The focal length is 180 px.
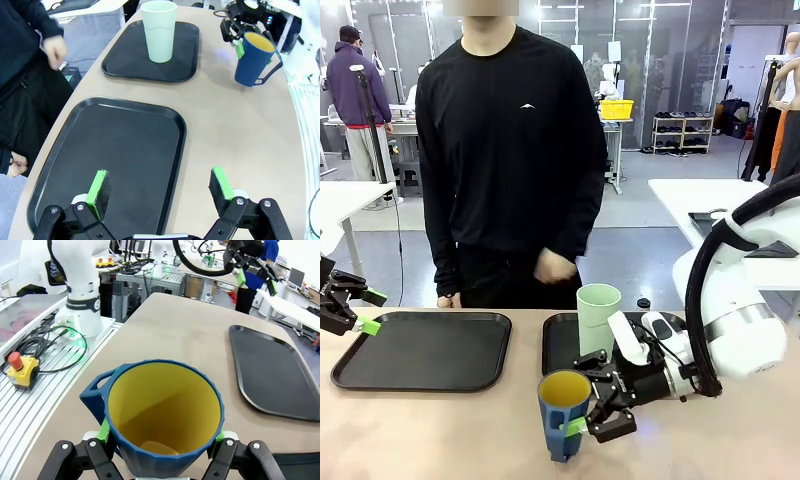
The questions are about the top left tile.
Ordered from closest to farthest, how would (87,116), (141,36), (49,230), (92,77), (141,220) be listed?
(49,230)
(141,220)
(87,116)
(92,77)
(141,36)

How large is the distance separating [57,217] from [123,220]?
0.22m

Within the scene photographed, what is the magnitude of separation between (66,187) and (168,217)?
0.20 meters

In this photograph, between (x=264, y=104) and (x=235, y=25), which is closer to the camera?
(x=235, y=25)

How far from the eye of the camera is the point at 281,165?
1.044 ft

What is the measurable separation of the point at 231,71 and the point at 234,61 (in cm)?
5.6

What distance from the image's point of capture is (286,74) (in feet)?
2.17

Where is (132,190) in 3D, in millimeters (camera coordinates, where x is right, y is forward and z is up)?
(-48, 304, -119)

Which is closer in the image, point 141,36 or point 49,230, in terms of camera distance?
point 49,230

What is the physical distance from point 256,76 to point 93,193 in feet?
1.37

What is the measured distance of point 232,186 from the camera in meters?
0.30

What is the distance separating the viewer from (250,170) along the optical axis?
318 millimetres

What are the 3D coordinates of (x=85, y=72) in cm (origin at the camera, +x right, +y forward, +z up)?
(-84.2, 187.5, 57.5)

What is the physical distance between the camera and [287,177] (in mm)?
301

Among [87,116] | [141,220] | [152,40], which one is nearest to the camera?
[141,220]

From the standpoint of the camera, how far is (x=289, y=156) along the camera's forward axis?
32.7 centimetres

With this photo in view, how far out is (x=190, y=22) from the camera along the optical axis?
0.65 meters

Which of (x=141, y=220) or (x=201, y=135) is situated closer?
(x=141, y=220)

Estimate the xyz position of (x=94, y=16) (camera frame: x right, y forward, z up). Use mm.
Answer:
(-1221, 2812, 1992)

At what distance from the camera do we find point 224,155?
1.111 feet

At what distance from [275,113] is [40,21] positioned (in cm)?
70.8

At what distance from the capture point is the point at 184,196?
0.30 m

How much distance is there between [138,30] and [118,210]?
23.20 inches
